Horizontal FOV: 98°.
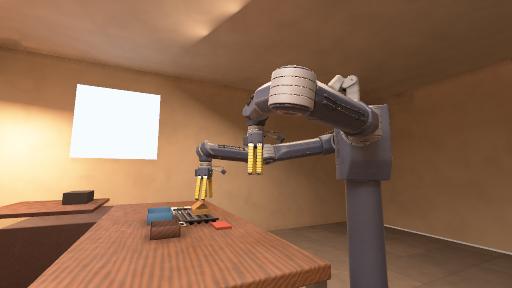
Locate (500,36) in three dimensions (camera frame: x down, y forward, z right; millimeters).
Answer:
(-1290, 2676, 2934)

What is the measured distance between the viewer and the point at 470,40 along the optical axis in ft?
9.050

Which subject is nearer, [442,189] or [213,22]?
[213,22]

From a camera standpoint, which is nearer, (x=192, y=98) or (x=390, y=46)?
(x=390, y=46)

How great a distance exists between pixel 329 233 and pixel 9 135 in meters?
4.951

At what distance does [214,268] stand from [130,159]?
10.742 ft

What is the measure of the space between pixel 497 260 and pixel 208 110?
456.9 cm

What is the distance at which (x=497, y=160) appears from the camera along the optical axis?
326.0 centimetres

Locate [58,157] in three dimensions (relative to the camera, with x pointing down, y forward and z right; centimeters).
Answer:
(18.3, 302.8, -268.1)

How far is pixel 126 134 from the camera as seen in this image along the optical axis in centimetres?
339.5

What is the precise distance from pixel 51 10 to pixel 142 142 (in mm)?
1827

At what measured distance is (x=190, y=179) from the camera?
372.8 cm

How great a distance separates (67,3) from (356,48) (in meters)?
3.250

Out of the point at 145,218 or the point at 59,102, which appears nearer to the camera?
the point at 145,218

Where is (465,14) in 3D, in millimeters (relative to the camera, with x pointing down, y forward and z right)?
(-1338, 2306, 2165)

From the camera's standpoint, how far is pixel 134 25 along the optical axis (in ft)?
8.161

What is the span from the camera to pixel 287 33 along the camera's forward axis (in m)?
2.626

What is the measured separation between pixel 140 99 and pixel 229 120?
4.903ft

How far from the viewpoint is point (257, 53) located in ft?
10.066

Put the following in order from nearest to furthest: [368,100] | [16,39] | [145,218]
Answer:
1. [145,218]
2. [16,39]
3. [368,100]

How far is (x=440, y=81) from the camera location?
3.968 meters

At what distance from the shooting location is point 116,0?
6.974ft

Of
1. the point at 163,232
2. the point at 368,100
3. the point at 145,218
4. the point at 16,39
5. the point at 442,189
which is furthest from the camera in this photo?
the point at 368,100
